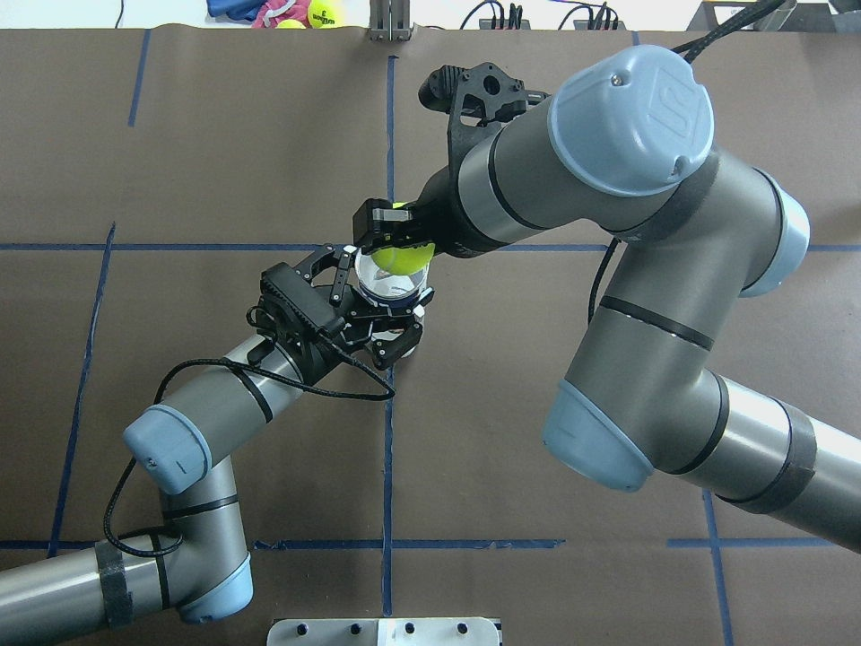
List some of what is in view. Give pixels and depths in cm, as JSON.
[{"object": "yellow tennis ball on desk", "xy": [322, 13], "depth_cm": 111.6}, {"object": "aluminium frame post", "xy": [389, 21], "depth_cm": 99.4}, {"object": "pink cloth", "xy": [300, 12], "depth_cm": 114.6}, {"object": "blue cloth", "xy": [248, 9], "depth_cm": 116.9}]
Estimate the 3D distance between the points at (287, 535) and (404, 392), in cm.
22.7
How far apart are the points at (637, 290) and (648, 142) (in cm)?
10.7
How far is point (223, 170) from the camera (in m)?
0.940
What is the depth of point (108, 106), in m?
0.981
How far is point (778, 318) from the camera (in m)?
0.861
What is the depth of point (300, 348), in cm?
56.1
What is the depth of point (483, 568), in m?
0.746
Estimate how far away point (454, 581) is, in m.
0.741
